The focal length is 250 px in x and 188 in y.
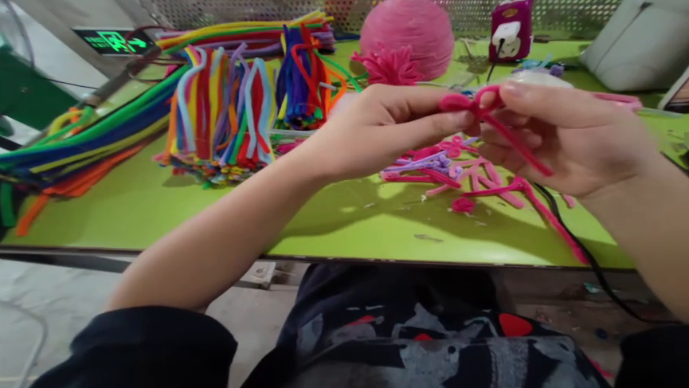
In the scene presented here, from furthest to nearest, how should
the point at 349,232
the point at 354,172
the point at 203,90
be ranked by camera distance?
the point at 203,90 > the point at 349,232 > the point at 354,172

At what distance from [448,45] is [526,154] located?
0.382 m

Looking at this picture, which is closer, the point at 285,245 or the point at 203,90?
the point at 285,245

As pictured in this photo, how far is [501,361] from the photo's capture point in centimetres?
15.1

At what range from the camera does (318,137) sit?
0.175 metres

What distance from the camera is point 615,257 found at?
185 mm

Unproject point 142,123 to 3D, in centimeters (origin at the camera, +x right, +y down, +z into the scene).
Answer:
(-26.1, -11.9, 39.9)

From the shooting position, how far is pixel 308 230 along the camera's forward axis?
0.881ft

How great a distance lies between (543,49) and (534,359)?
2.185 ft

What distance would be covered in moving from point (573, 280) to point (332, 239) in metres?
1.139

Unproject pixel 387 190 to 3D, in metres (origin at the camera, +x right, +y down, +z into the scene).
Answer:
(0.051, -0.005, 0.289)

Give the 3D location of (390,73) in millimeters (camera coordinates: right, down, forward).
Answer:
(72, -234, 389)

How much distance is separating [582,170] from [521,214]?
0.110 metres

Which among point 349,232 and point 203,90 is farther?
point 203,90

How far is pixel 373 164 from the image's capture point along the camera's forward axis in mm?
165

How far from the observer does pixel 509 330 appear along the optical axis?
0.208 meters

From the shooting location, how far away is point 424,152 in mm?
315

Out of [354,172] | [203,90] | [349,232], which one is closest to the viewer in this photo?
[354,172]

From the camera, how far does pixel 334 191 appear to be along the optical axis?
302 millimetres

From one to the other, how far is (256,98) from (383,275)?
0.381 m

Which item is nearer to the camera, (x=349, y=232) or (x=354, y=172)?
(x=354, y=172)

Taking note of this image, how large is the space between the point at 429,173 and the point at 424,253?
0.414ft

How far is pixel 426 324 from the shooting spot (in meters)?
0.247
